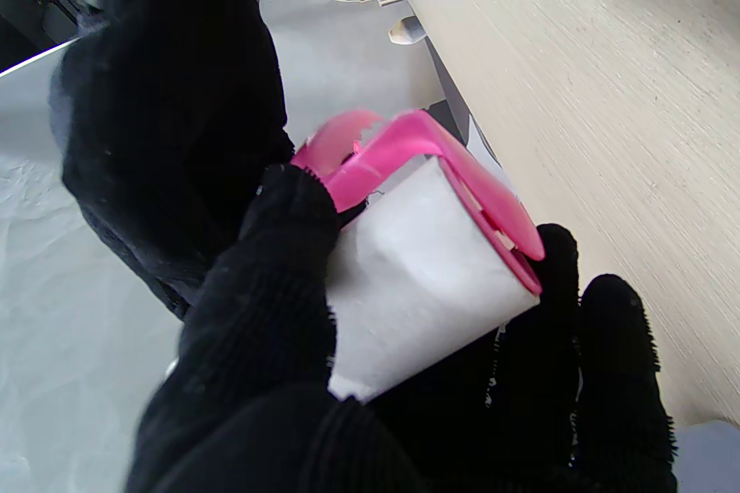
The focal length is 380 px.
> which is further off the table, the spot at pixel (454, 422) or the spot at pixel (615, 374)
It's the spot at pixel (454, 422).
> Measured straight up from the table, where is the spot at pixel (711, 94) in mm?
It's 0 mm up.
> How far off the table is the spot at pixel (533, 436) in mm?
Its height is 147 mm.
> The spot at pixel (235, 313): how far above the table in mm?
It's 193 mm up.
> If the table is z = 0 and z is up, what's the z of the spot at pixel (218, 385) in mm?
It's 195 mm up.
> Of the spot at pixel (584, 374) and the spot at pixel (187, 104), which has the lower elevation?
The spot at pixel (584, 374) is lower.
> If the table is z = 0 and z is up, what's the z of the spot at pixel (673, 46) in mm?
Its height is 0 mm.
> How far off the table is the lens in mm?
It's 161 mm up.
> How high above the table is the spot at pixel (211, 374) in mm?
Its height is 196 mm.
